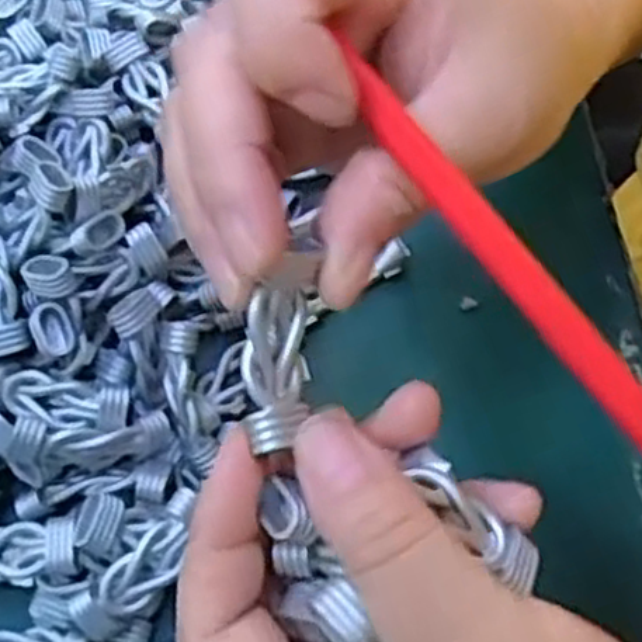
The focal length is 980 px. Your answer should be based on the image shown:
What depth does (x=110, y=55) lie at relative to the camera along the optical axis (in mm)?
320

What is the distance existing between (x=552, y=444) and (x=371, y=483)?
0.452 feet

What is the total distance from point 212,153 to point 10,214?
0.425 ft

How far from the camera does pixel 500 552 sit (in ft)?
0.712

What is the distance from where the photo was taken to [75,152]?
0.312m

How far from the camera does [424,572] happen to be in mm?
190

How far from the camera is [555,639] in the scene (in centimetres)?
18.9

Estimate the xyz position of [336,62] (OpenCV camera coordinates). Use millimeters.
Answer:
(3, -50, 186)

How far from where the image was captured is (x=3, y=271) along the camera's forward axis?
0.285 m

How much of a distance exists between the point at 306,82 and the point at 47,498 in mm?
162

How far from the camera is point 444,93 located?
0.689ft

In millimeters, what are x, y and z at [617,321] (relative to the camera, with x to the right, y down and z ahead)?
(97, -1, 327)

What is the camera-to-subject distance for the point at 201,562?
0.672 feet

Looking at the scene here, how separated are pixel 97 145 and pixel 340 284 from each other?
0.135m

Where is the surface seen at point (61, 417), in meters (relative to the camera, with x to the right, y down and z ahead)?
(-0.075, 0.027, 0.287)

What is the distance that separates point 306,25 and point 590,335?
0.086 meters

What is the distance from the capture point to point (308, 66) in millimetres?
185
